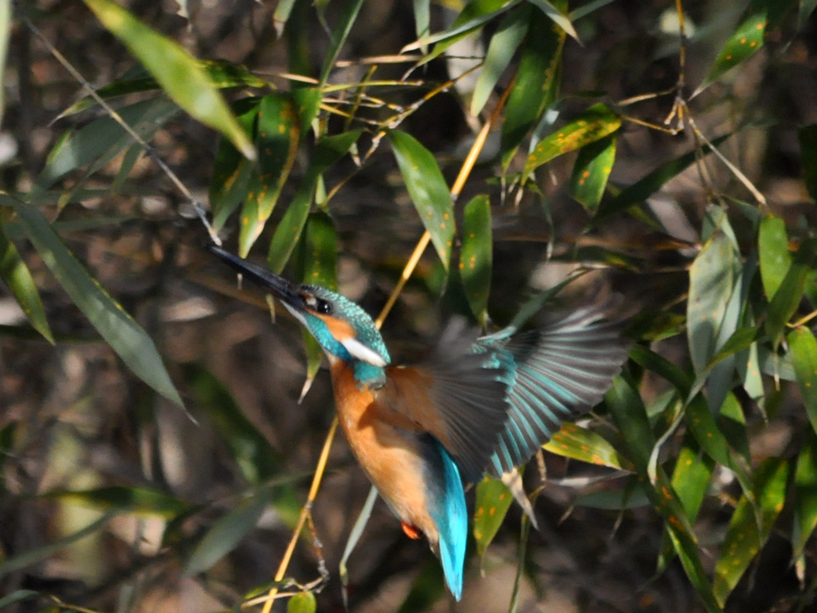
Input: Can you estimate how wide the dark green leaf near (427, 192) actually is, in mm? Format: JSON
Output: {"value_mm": 14}
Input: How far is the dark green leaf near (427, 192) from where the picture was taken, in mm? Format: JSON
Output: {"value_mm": 642}
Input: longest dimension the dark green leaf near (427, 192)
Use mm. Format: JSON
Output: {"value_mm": 57}
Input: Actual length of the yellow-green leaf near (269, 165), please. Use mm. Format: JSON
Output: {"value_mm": 64}
